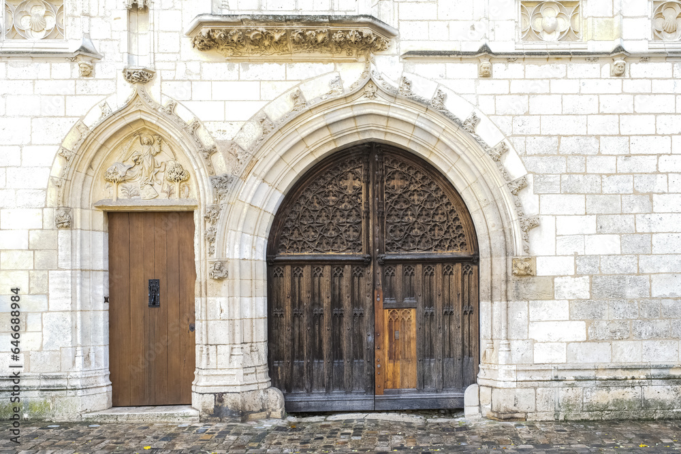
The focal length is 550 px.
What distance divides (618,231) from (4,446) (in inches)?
251

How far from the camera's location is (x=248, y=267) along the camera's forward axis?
19.3 ft

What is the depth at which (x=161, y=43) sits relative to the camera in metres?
5.87

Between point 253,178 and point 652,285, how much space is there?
4382 millimetres

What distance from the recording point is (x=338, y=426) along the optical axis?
18.7 feet

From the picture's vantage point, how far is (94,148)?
5875 mm

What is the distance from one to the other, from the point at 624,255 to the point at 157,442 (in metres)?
5.08

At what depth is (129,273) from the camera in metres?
6.07

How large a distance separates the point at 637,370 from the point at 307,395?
3546 millimetres

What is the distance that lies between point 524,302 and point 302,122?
9.94ft

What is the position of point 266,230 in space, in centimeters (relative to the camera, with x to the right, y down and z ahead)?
(-80, 4, 600)

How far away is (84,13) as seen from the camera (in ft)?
19.1

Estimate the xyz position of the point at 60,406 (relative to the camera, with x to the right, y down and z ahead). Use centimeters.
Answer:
(-291, 186, 573)

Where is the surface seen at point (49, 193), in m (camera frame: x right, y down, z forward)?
(-3.06, -0.35, 5.80)

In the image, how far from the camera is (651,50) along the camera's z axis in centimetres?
589

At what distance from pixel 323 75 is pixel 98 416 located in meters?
4.30

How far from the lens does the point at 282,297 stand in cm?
620

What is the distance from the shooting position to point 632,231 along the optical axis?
5.87 meters
